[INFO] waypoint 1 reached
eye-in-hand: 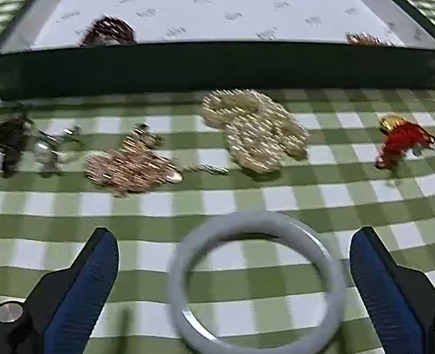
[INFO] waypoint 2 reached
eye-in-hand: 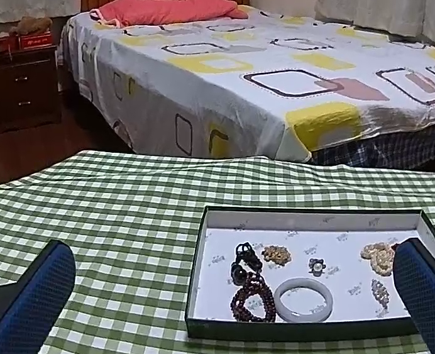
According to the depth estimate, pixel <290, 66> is 46.5 in from the camera.
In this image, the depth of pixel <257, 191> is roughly 25.9 in.
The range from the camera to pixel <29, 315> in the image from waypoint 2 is 3.5 in.
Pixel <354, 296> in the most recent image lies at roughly 17.4 in from the camera.
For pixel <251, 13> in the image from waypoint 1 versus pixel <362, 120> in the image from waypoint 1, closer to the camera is pixel <362, 120> in the image from waypoint 1.
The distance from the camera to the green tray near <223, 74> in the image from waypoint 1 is 9.2 in.
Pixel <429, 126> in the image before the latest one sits 9.0 in from the camera.
